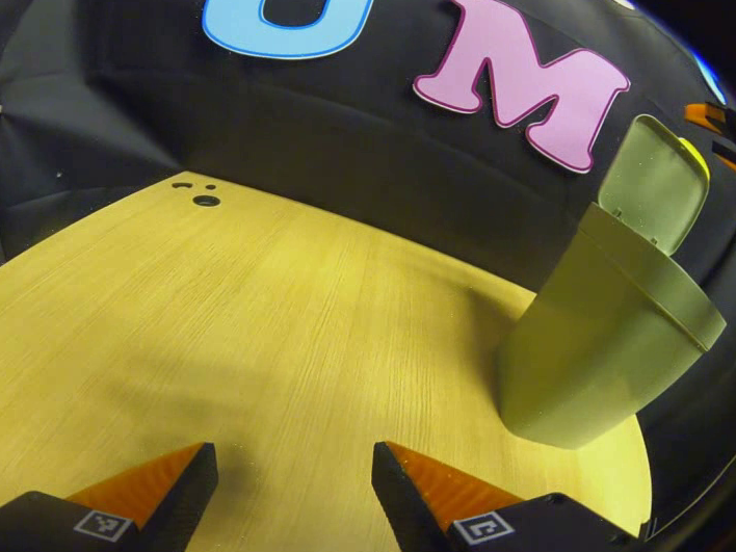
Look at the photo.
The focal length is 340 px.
Input: What is the depth value of point (385, 138)?
Output: 571 mm from the camera.
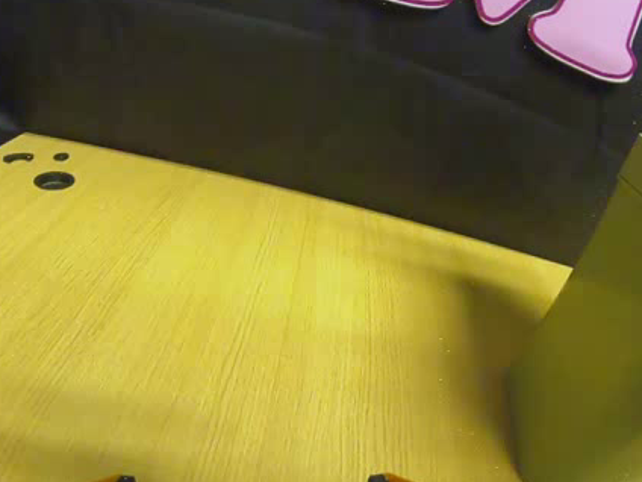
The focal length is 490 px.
Input: What is the depth value of the desktop seen at (123, 319)?
Output: 390 mm from the camera.
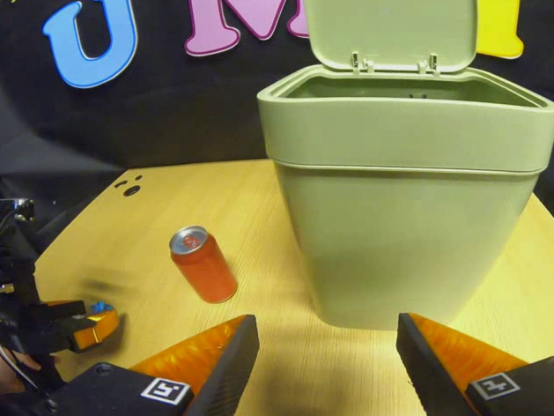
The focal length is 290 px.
Input: What is the depth value of the can seen at (203, 265)?
Output: 319 mm from the camera.
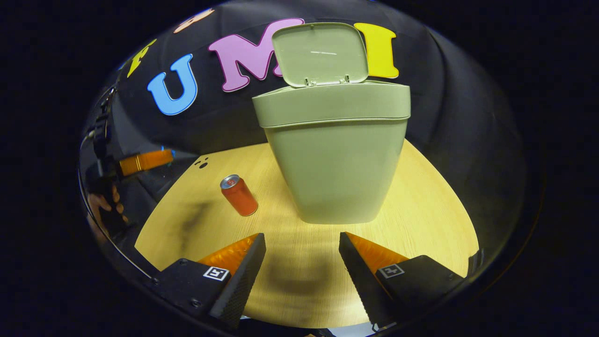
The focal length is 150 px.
Input: What is the depth value of the pale green plastic bin seen at (335, 154)?
Output: 167 mm from the camera.
